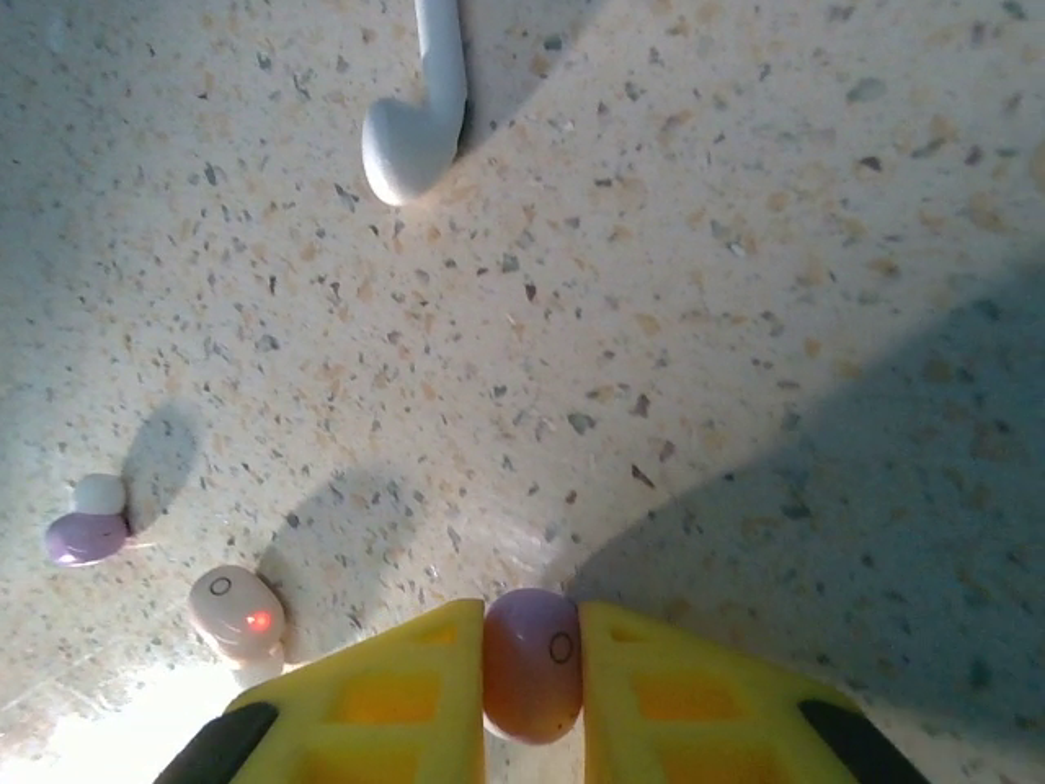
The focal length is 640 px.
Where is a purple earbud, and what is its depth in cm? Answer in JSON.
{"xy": [531, 670], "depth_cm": 8.6}
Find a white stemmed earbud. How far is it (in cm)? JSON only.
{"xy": [417, 123], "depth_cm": 9.5}
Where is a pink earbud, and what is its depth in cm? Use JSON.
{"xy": [234, 608], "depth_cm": 12.7}
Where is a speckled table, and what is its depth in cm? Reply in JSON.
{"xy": [784, 294], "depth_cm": 7.9}
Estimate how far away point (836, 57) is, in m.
0.073
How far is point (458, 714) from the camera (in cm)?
6.2
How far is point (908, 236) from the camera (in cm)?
7.2
